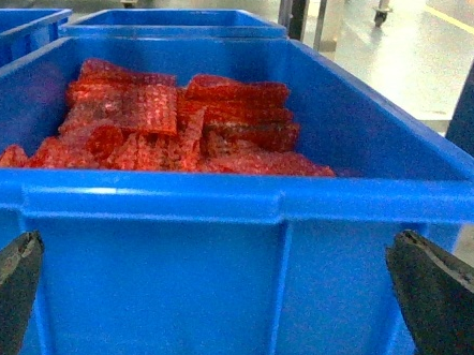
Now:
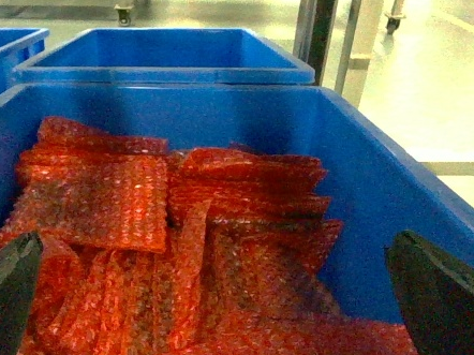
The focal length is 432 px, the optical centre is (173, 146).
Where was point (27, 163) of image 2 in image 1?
[74, 90]
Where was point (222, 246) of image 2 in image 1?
[215, 138]
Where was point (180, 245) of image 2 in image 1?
[186, 132]
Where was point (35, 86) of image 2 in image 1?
[77, 38]
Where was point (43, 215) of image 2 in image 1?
[90, 116]
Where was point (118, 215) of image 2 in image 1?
[143, 114]
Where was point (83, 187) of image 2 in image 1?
[116, 101]
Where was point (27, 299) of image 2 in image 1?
on the gripper
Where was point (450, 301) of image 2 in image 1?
on the gripper
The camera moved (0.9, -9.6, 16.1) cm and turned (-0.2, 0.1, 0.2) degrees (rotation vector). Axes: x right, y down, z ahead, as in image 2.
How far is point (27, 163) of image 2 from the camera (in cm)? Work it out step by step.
Same point in image 1: (74, 90)
Lens distortion: small
Without the rotation = (74, 90) rotated by (0.2, -0.1, -0.2) degrees = (73, 89)
Disparity in y = 89 - 163 = -74 px
Pixels from centre = 89 - 146 = -57 px
Depth = (focal length · move down - pixels from centre · move ahead) / disparity = (432 · (-9.6) - (-57) · 16.1) / (-74) = (-4147.2 - (-917.7)) / (-74) = -3229.5 / (-74) = 43.6 cm
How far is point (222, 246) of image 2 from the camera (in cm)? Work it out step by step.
Same point in image 1: (215, 138)
Lens distortion: small
Without the rotation = (215, 138) rotated by (0.2, -0.1, -0.2) degrees = (214, 136)
Disparity in y = 136 - 246 = -110 px
Pixels from centre = 136 - 146 = -10 px
Depth = (focal length · move down - pixels from centre · move ahead) / disparity = (432 · (-9.6) - (-10) · 16.1) / (-110) = (-4147.2 - (-161)) / (-110) = -3986.2 / (-110) = 36.2 cm
